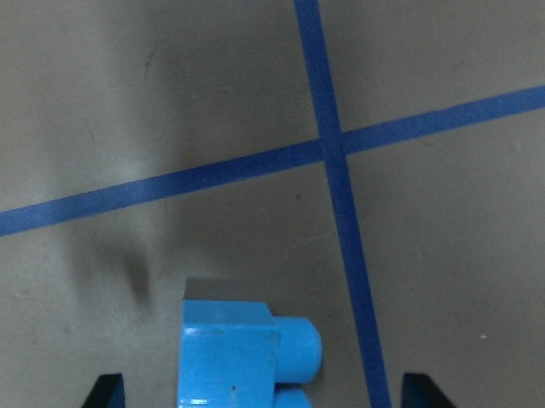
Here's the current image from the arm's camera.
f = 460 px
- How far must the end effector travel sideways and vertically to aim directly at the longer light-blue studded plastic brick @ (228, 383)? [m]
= left: 0.013, down: 0.004
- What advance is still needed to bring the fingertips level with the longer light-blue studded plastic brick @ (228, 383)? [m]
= 0.006
